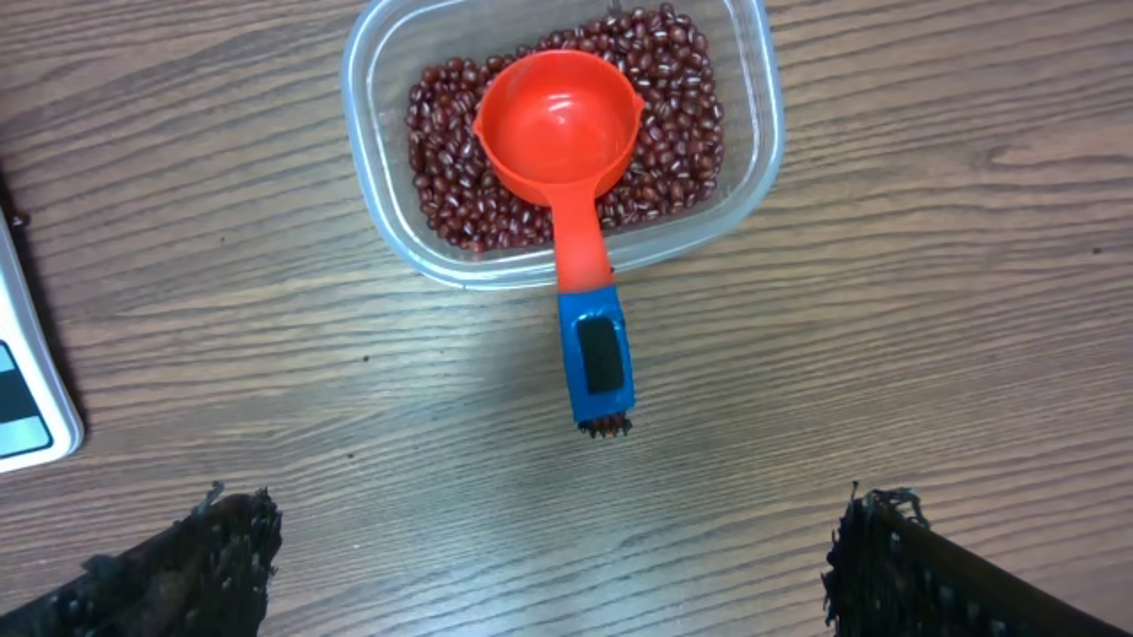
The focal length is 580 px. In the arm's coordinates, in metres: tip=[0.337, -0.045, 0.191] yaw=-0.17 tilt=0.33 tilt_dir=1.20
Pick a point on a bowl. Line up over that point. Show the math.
Bowl: at (411, 34)
Spot straight below the gripper: (536, 341)
Error right in the picture ≈ -0.050 m
Error up in the picture ≈ 0.128 m
Picture right, in the arm's axes = (cos(yaw), sin(yaw)) = (cos(-0.17), sin(-0.17)) = (0.986, -0.169)
Picture up, in the arm's axes = (-sin(yaw), cos(yaw)) = (0.169, 0.986)
Move = error right * picture right + error up * picture up = -0.050 * (0.986, -0.169) + 0.128 * (0.169, 0.986) = (-0.028, 0.135) m
Goal = tip + move = (0.337, -0.045) + (-0.028, 0.135) = (0.309, 0.090) m
Distance to move = sqrt((-0.028)^2 + 0.135^2) = 0.138 m
Lined up before moving (within 0.02 m)? 0.138 >= 0.02, so no
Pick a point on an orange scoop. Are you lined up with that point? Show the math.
Orange scoop: at (560, 107)
Spot straight below the gripper: (536, 341)
Error right in the picture ≈ 0.009 m
Error up in the picture ≈ 0.108 m
Picture right, in the arm's axes = (cos(yaw), sin(yaw)) = (cos(-0.17), sin(-0.17)) = (0.986, -0.169)
Picture up, in the arm's axes = (-sin(yaw), cos(yaw)) = (0.169, 0.986)
Move = error right * picture right + error up * picture up = 0.009 * (0.986, -0.169) + 0.108 * (0.169, 0.986) = (0.027, 0.105) m
Goal = tip + move = (0.337, -0.045) + (0.027, 0.105) = (0.364, 0.060) m
Distance to move = sqrt(0.027^2 + 0.105^2) = 0.108 m
Lined up (within 0.02 m)? 0.108 >= 0.02, so no
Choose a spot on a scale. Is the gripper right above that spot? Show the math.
Scale: at (41, 427)
Spot straight below the gripper: (536, 341)
Error right in the picture ≈ -0.234 m
Error up in the picture ≈ -0.038 m
Picture right, in the arm's axes = (cos(yaw), sin(yaw)) = (cos(-0.17), sin(-0.17)) = (0.986, -0.169)
Picture up, in the arm's axes = (-sin(yaw), cos(yaw)) = (0.169, 0.986)
Move = error right * picture right + error up * picture up = -0.234 * (0.986, -0.169) + (-0.038) * (0.169, 0.986) = (-0.237, 0.002) m
Goal = tip + move = (0.337, -0.045) + (-0.237, 0.002) = (0.100, -0.043) m
Distance to move = sqrt((-0.237)^2 + 0.002^2) = 0.237 m
Lined up (within 0.02 m)? 0.237 >= 0.02, so no
